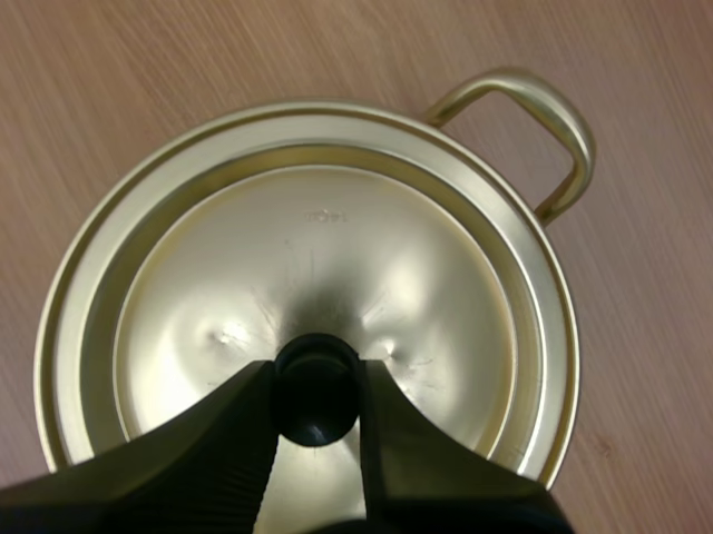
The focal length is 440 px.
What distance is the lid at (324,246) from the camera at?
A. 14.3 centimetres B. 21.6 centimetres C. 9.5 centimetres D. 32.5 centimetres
A

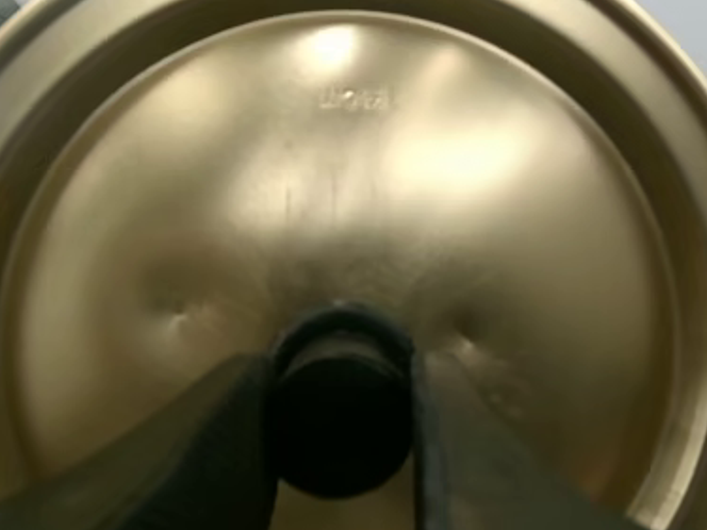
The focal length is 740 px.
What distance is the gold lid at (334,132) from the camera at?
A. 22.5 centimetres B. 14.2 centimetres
B

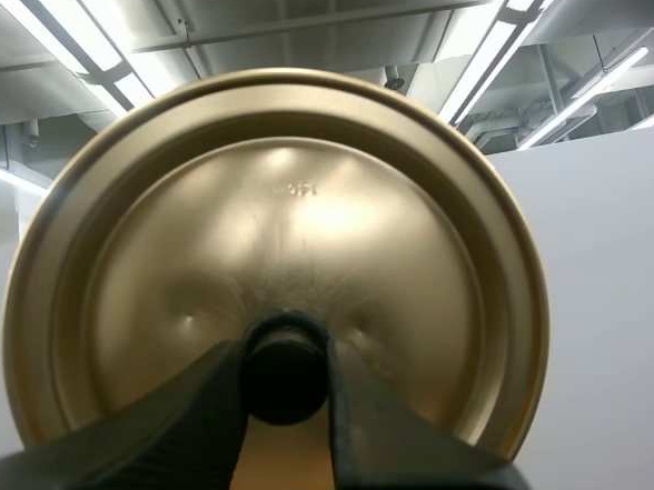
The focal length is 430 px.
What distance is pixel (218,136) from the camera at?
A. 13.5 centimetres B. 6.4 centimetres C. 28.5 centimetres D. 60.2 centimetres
A

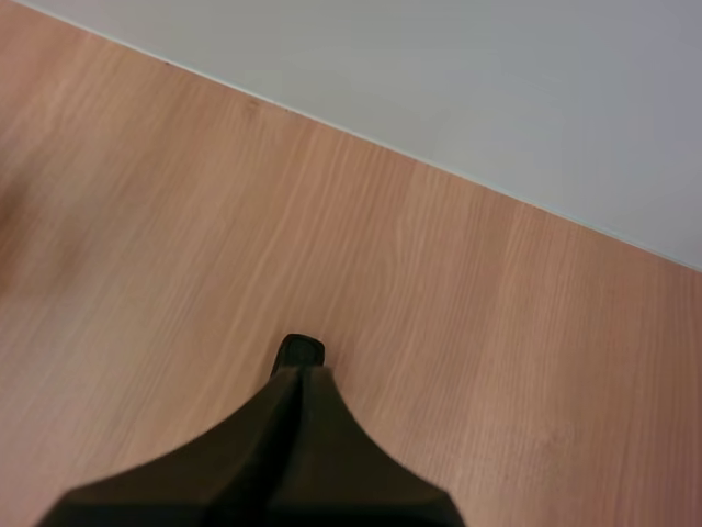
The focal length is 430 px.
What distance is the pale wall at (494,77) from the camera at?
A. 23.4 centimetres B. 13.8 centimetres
A

